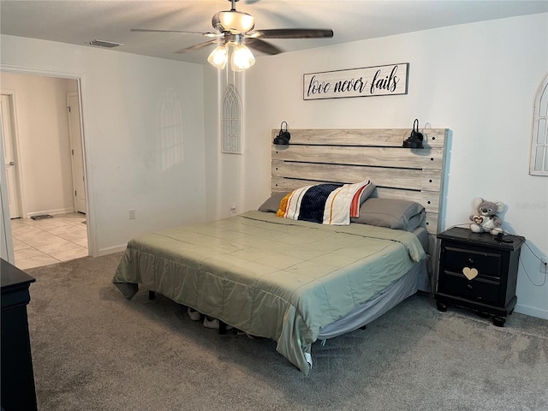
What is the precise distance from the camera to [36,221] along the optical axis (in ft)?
21.4

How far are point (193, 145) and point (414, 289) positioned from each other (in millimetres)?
3306

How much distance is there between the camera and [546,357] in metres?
2.71

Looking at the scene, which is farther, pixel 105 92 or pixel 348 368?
pixel 105 92

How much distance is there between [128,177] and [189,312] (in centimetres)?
231

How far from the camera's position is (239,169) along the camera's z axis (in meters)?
5.23

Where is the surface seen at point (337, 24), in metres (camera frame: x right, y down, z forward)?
(0.51, -1.44, 3.42)

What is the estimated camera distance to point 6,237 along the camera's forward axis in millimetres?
4004

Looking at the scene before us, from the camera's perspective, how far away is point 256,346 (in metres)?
2.81

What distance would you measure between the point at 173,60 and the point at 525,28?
3.67 m

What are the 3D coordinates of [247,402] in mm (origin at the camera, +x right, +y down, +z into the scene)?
(-141, 1032, 2246)

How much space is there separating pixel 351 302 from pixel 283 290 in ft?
1.54

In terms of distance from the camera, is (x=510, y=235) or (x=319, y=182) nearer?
(x=510, y=235)

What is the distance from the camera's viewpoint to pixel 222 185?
215 inches

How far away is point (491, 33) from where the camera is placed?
10.8ft

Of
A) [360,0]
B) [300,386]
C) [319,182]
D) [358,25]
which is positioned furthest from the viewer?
[319,182]

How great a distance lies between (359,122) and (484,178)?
4.07ft

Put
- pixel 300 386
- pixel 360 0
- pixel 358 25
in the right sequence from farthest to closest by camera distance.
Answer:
pixel 358 25, pixel 360 0, pixel 300 386

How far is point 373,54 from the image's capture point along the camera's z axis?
3924 mm

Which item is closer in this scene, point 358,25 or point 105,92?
point 358,25

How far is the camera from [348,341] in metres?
2.90

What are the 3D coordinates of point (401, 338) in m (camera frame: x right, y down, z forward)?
(0.87, 0.91, 2.95)

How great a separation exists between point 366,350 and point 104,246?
326 centimetres
